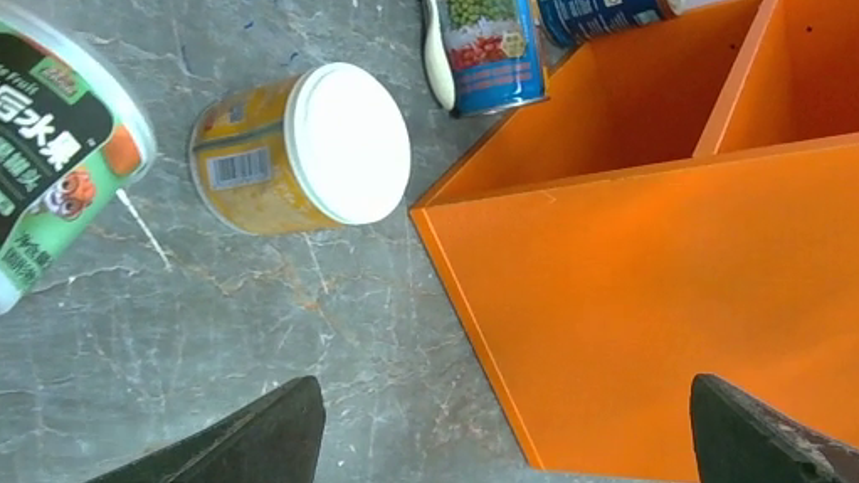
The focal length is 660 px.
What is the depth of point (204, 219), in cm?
29.2
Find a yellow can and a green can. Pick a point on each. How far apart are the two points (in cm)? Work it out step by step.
Yellow can: at (301, 145), depth ≈ 25.1 cm
Green can: at (41, 153), depth ≈ 17.8 cm
Difference across the image ≈ 5.2 cm
Depth difference = 25.1 - 17.8 = 7.3 cm
Distance = √(difference across the image² + depth difference²) = √(5.2² + 7.3²) = 9.0 cm
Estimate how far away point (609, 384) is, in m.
0.435
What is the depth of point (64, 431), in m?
0.239
